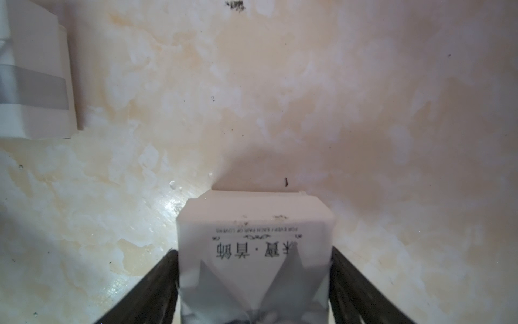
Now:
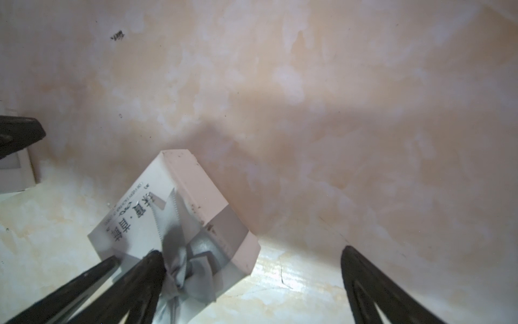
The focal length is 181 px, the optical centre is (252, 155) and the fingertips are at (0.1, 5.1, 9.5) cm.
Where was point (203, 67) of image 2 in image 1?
[325, 90]
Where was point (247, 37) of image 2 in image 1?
[380, 82]
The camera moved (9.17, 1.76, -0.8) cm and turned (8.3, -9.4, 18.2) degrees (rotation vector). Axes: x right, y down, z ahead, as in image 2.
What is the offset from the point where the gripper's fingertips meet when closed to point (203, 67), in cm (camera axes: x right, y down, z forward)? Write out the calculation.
Match in image 1: (325, 90)
Lens distortion: small
With the camera's turn undone = (325, 90) rotated by (-8.3, 9.4, -18.2) degrees = (336, 90)
Shift in x = 336 - 203 = 133 px
Pixels from centre = 336 - 252 = 84 px
Depth = (focal length * move right - pixels from centre * move ahead) / shift = (181 * 9.17 - 84 * (-0.8)) / 133 = (1659.77 - (-67.2)) / 133 = 1726.97 / 133 = 13.0 cm
Right of the camera: about -3.5 cm
Down from the camera: about -5.9 cm
Offset = (right, down, depth) - fingertips = (-3.5, -5.9, 13.0) - (0.1, 5.1, 9.5) = (-3.6, -11.0, 3.5) cm
Between the fingers? no
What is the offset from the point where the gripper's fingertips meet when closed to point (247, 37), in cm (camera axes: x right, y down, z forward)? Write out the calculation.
Match in image 1: (380, 82)
Lens distortion: small
With the camera's turn undone = (380, 82) rotated by (-8.3, 9.4, -18.2) degrees = (391, 61)
Shift in x = 391 - 247 = 144 px
Pixels from centre = 391 - 252 = 139 px
Depth = (focal length * move right - pixels from centre * move ahead) / shift = (181 * 9.17 - 139 * (-0.8)) / 144 = (1659.77 - (-111.2)) / 144 = 1770.97 / 144 = 12.3 cm
Right of the camera: about -0.3 cm
Down from the camera: about -7.5 cm
Offset = (right, down, depth) - fingertips = (-0.3, -7.5, 12.3) - (0.1, 5.1, 9.5) = (-0.4, -12.6, 2.8) cm
Between the fingers? no
